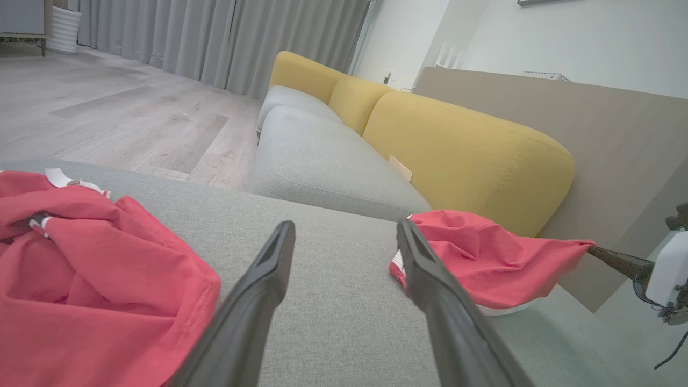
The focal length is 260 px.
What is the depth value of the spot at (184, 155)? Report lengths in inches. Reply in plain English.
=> The distance from the camera to the spot at (184, 155) is 51.6in.
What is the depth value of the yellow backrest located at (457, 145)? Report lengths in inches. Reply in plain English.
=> The distance from the camera to the yellow backrest located at (457, 145) is 35.9in.
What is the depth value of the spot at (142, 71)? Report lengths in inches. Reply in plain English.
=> The distance from the camera to the spot at (142, 71) is 102.8in.
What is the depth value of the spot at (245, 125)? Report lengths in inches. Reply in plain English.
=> The distance from the camera to the spot at (245, 125) is 84.9in.
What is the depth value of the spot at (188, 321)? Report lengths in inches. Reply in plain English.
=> The distance from the camera to the spot at (188, 321) is 7.6in.
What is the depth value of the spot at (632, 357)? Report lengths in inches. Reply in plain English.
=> The distance from the camera to the spot at (632, 357) is 16.9in.
